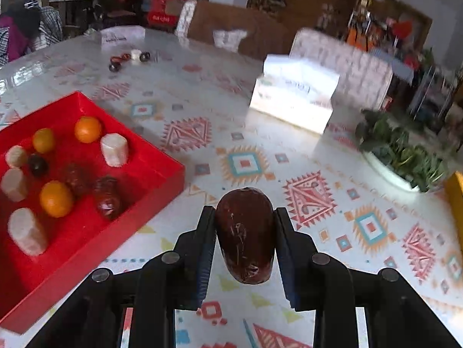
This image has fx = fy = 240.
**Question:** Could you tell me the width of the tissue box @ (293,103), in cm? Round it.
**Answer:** ~7 cm

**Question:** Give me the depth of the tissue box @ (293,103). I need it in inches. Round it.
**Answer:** ~15 in

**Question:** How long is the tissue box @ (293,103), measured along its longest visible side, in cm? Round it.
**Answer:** ~14 cm

